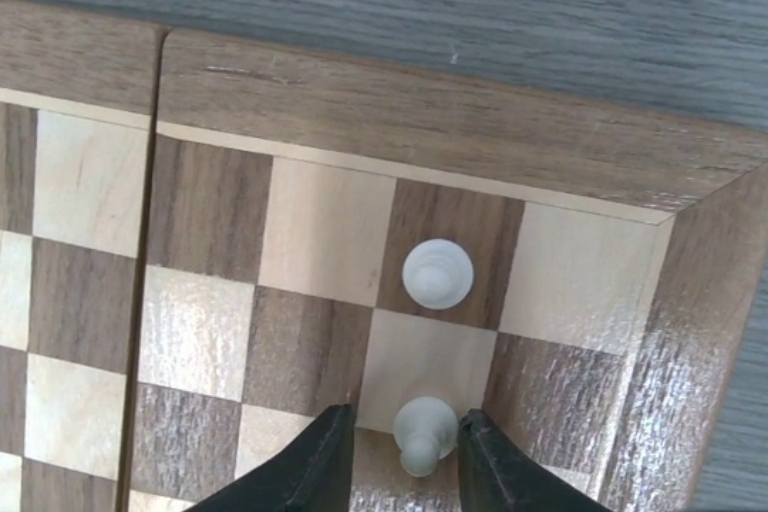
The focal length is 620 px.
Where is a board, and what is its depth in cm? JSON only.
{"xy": [334, 160], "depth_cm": 14.1}
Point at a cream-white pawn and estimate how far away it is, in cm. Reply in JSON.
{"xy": [427, 420], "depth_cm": 14.9}
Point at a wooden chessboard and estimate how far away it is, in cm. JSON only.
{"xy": [125, 323], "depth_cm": 15.6}
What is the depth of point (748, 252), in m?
0.136
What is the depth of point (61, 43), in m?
0.143
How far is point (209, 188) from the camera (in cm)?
14.6
